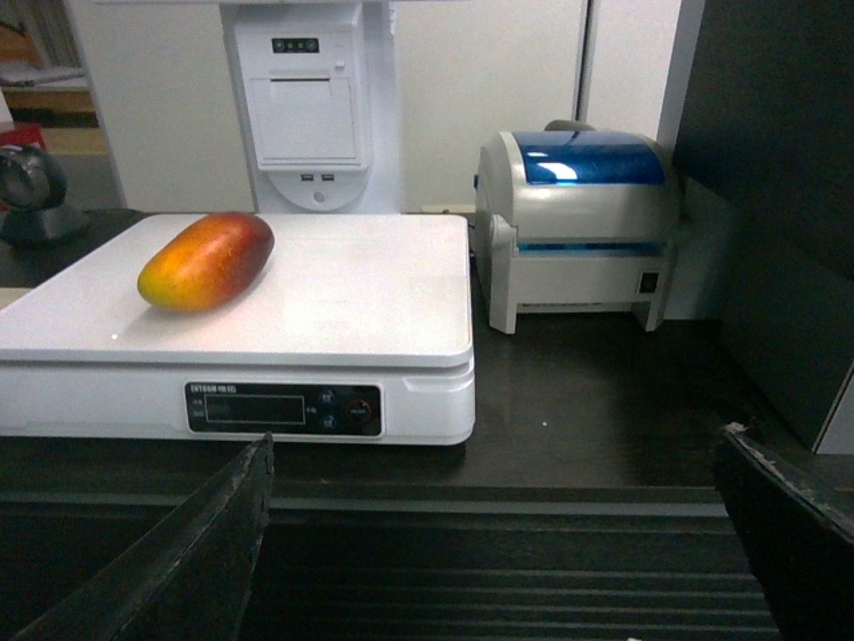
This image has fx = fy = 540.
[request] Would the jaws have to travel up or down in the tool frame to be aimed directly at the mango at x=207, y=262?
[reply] Down
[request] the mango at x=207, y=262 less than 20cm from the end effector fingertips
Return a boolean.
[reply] False
